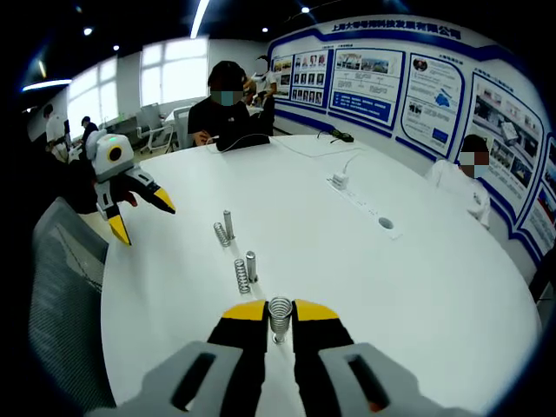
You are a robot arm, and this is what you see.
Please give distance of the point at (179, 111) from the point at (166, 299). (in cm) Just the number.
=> 129.8
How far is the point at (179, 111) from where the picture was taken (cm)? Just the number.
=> 100.4
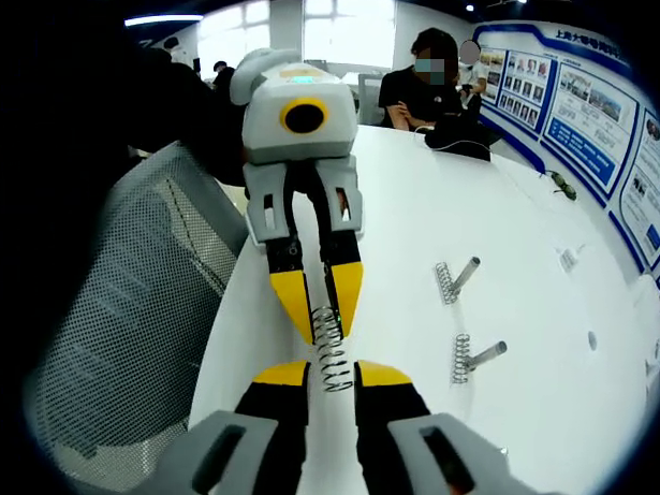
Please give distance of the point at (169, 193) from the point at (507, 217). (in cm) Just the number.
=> 55.5
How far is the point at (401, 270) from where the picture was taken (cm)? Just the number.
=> 26.2
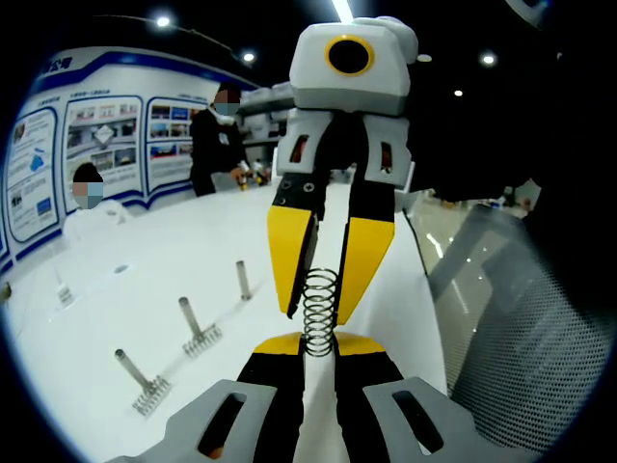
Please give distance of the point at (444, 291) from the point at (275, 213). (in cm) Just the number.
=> 33.5
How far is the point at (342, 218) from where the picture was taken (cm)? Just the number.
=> 66.3
